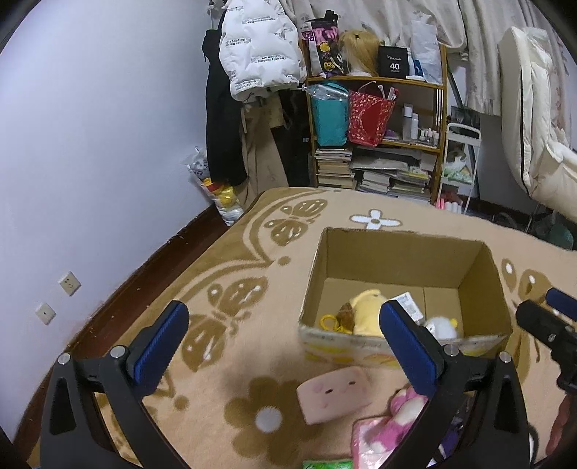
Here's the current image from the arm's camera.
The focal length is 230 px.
How far back from the lens is the spot at column 200, row 164? 107.2 centimeters
Ranking the spot at column 247, row 194 and the spot at column 161, row 115 by distance from the camera, which comes out farther? the spot at column 247, row 194
Along the viewing direction, how far away is the spot at column 290, row 322? 31.5 centimeters
In this picture, how far from the camera is the spot at column 353, row 196? 58.5 centimeters
Determine whether the spot at column 268, row 253 or the spot at column 335, row 165 is closer to the camera. the spot at column 268, row 253
distance from the spot at column 247, row 194 to the spot at column 335, row 165? 50.3 centimeters
Judging from the image, how far is the spot at column 268, row 253 from the spot at column 290, row 322? 17.0 centimeters
